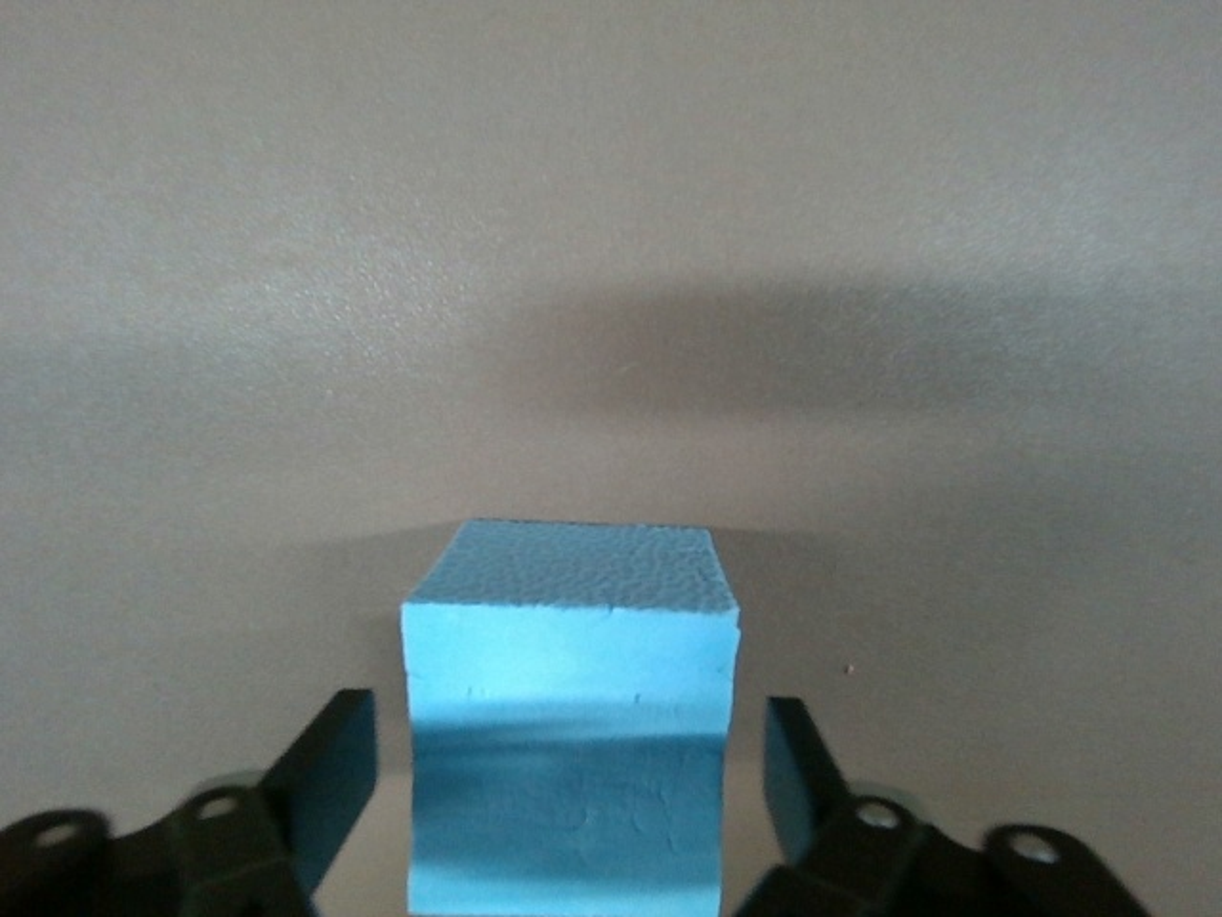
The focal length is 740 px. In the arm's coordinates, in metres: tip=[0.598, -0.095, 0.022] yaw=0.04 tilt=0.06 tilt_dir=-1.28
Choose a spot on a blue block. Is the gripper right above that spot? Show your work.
Blue block: at (569, 707)
Where the gripper would land: (570, 746)
Offset right in the picture: about 0.002 m
Offset up in the picture: about 0.028 m
Picture right, in the arm's axes = (cos(yaw), sin(yaw)) = (cos(0.04), sin(0.04)) = (0.999, 0.040)
Picture up, in the arm's axes = (-sin(yaw), cos(yaw)) = (-0.040, 0.999)
Move = offset right * picture right + offset up * picture up = 0.002 * (0.999, 0.040) + 0.028 * (-0.040, 0.999) = (0.001, 0.028) m
New position = tip + move = (0.598, -0.095) + (0.001, 0.028) = (0.599, -0.067) m
Length of the move = sqrt(0.001^2 + 0.028^2) = 0.028 m
Lined up (within 0.02 m)? 0.028 >= 0.02, so no
